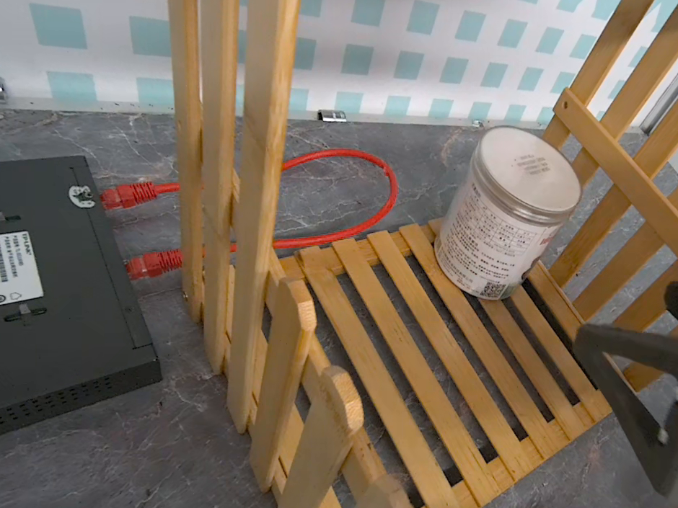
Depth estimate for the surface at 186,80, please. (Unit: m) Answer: The depth of the surface at 186,80 is 0.229 m.
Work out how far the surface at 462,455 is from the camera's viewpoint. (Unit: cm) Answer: The surface at 462,455 appears at a camera distance of 29.6 cm.
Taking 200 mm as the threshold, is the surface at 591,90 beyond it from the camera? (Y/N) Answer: Y
